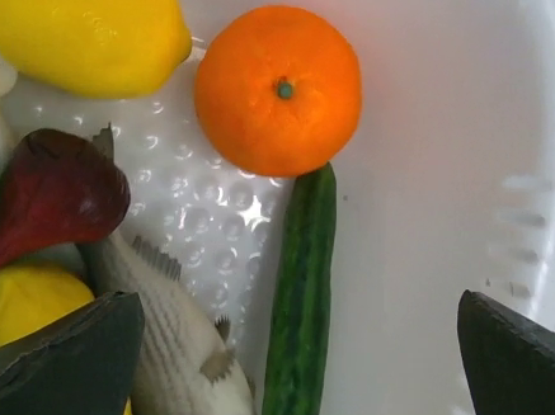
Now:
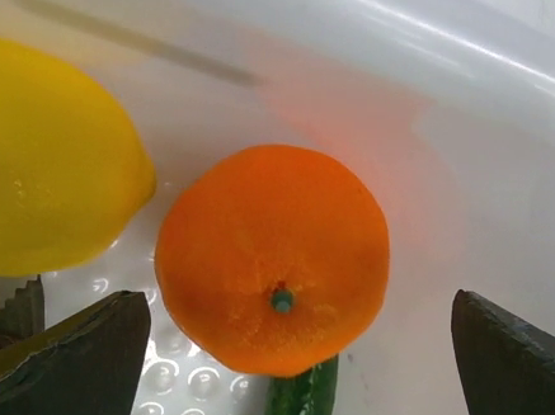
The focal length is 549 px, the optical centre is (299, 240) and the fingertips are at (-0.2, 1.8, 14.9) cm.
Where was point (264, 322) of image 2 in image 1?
[274, 106]
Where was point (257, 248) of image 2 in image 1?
[266, 53]
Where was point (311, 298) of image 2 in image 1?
[305, 86]
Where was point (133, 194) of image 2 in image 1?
[177, 45]
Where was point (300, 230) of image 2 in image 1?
[294, 43]
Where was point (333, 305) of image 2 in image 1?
[320, 91]
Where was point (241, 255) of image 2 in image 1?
[256, 60]
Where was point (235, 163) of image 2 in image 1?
[247, 15]
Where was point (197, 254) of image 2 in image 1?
[224, 72]
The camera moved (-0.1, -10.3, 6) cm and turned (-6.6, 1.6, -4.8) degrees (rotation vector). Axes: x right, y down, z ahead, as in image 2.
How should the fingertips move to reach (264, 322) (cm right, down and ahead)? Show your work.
Match in image 1: (274, 106)
Lens distortion: small
Without the rotation = (274, 106) rotated by (6.6, -1.6, 4.8) degrees = (272, 34)
Parallax in y = 34 − 322 = -288 px
Pixels from centre = 34 − 240 = -206 px
Depth = (focal length × move down − pixels from centre × move ahead) ÷ parallax = (549 × (-10.3) − (-206) × 6) ÷ (-288) = (-5654.7 − (-1236)) ÷ (-288) = -4418.7 ÷ (-288) = 15.3 cm
Right of the camera = (x − centre x) × depth ÷ focal length = (264 − 299) × 15.3 ÷ 549 = -1.0 cm
Down from the camera = (y − centre y) × depth ÷ focal length = (322 − 240) × 15.3 ÷ 549 = 2.3 cm
Offset = (right, down, depth) − fingertips = (-1.0, 2.3, 15.3) − (-0.2, 1.8, 14.9) = (-0.8, 0.5, 0.4) cm
Between the fingers? yes
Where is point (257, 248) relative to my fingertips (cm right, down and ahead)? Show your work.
Match in image 1: (266, 53)
Lens distortion: small
Without the rotation = (266, 53) rotated by (6.6, -1.6, 4.8) degrees = (268, -24)
Parallax in y = -24 − 248 = -272 px
Pixels from centre = -24 − 240 = -264 px
Depth = (focal length × move down − pixels from centre × move ahead) ÷ parallax = (549 × (-10.3) − (-264) × 6) ÷ (-272) = (-5654.7 − (-1584)) ÷ (-272) = -4070.7 ÷ (-272) = 15.0 cm
Right of the camera = (x − centre x) × depth ÷ focal length = (257 − 299) × 15.0 ÷ 549 = -1.1 cm
Down from the camera = (y − centre y) × depth ÷ focal length = (248 − 240) × 15.0 ÷ 549 = 0.2 cm
Offset = (right, down, depth) − fingertips = (-1.1, 0.2, 15.0) − (-0.2, 1.8, 14.9) = (-0.9, -1.6, 0.1) cm
Between the fingers? maybe
